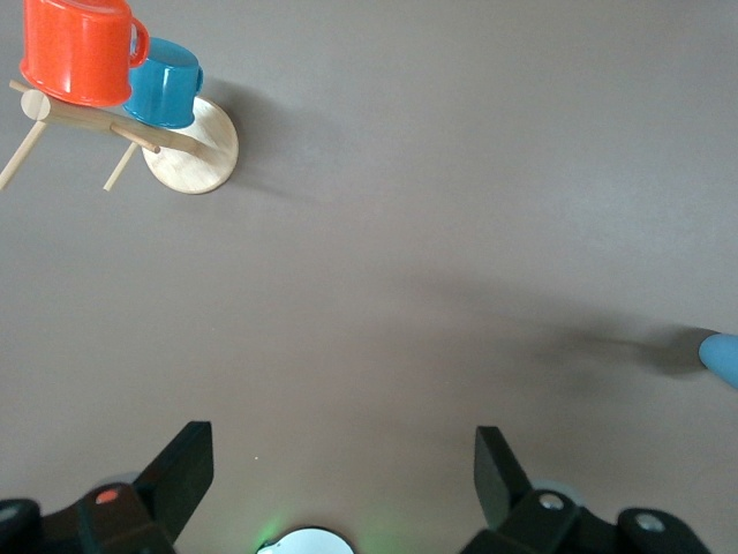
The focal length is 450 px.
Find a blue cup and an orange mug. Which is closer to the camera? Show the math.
Blue cup: at (167, 83), depth: about 45.9 cm
Orange mug: at (77, 60), depth: about 32.8 cm
Depths: 32.8 < 45.9
Closer to the camera: orange mug
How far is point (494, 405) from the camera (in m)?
0.689
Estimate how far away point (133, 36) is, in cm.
39.2
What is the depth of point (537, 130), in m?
0.611
